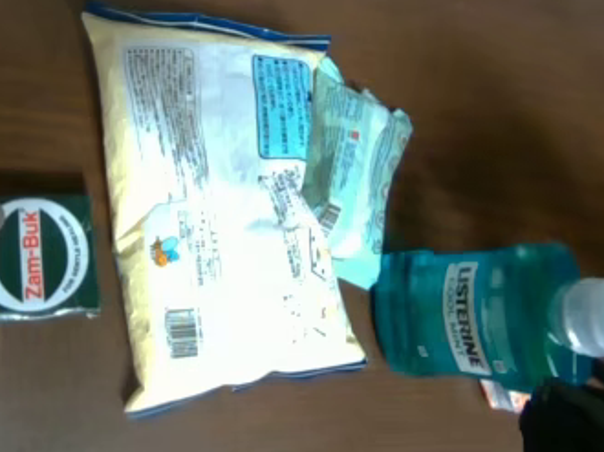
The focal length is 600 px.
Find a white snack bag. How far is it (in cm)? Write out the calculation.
Location: (226, 275)
Opposite edges: (204, 17), (245, 383)
Span in the image = √((245 − 204)² + (383 − 17)²) = 368 px
True span ≈ 19.4 cm
Distance from the camera = focal length × true span / span in the image = 600 × 19.4 / 368 = 31.6 cm
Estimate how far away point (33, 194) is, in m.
0.321
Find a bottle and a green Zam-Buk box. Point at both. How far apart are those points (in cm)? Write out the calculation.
Bottle: pixel (467, 306), depth ≈ 30.1 cm
Green Zam-Buk box: pixel (32, 231), depth ≈ 29.3 cm
Offset across the image ≈ 22.2 cm
Depth offset = 30.1 − 29.3 = 0.8 cm
Total distance = √(offset across the image² + depth offset²) = √(22.2² + 0.8²) = 22.2 cm
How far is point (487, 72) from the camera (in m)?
0.449
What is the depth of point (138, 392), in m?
0.303
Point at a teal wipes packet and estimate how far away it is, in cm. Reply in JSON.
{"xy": [361, 132], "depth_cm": 36.0}
